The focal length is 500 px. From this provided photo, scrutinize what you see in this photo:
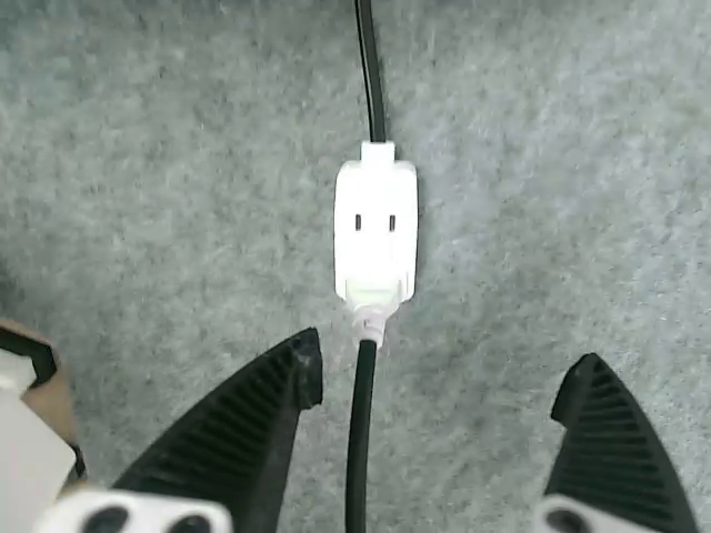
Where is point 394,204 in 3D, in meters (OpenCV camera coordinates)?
(0.016, -0.021, 0.184)

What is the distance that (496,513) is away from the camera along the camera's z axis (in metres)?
0.278

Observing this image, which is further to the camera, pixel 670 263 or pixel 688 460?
pixel 688 460

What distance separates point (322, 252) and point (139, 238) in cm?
7.2

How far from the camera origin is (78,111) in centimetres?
17.7

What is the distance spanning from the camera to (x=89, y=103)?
0.177 m

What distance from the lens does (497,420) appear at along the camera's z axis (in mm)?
253

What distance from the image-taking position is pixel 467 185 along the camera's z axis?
20.7 cm

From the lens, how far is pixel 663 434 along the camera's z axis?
0.274m

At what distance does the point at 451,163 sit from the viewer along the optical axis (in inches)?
7.97

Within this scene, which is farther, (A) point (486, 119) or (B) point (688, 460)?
(B) point (688, 460)

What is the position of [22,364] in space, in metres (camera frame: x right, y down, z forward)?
(-0.134, 0.042, 0.206)

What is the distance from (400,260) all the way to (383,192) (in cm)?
2.6

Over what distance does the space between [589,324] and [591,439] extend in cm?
16.3

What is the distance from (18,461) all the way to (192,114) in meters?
0.142

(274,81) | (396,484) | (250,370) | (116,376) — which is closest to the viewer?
(250,370)

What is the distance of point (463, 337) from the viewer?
23.2 centimetres

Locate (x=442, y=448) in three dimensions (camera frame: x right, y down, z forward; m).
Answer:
(0.047, 0.094, 0.256)

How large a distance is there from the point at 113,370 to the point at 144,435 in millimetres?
37

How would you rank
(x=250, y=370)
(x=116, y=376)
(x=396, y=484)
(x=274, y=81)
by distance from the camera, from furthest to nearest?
(x=396, y=484)
(x=116, y=376)
(x=274, y=81)
(x=250, y=370)

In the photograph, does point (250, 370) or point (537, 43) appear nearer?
point (250, 370)

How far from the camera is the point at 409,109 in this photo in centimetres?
19.2

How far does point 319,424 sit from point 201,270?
0.094 m
